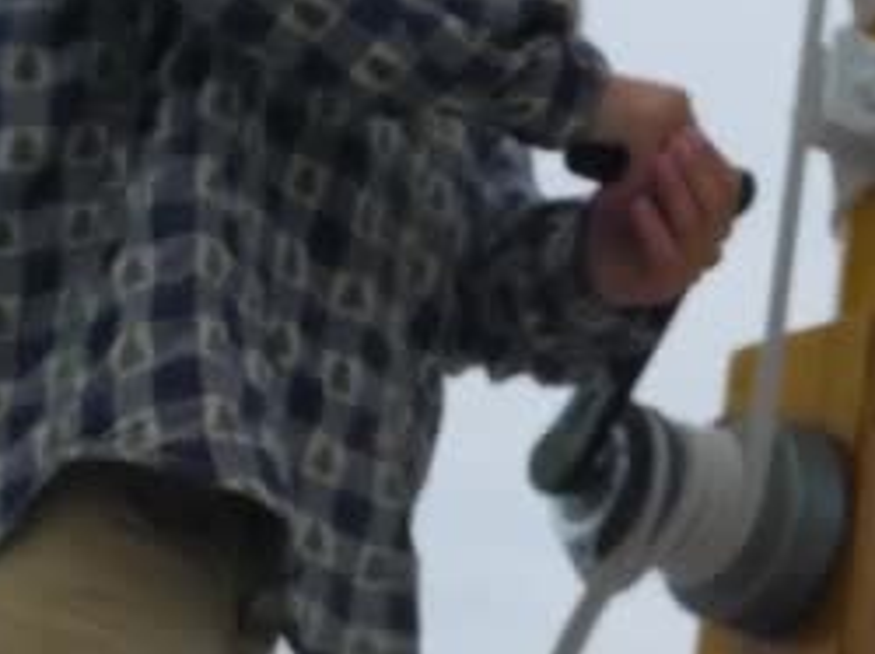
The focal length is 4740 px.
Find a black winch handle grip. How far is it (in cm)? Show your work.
Position in the image: (617, 379)
Edges: (568, 491), (624, 148)
Apparent span = sqrt((624 - 568)**2 + (491 - 148)**2) = 348 px
Real span ~ 21.2 cm
Distance from the camera = focal length * real span / apparent span = 4740 * 21.2 / 348 = 288.8 cm
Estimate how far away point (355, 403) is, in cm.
265.1
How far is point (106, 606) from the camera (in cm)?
251.3
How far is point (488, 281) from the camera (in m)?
2.822
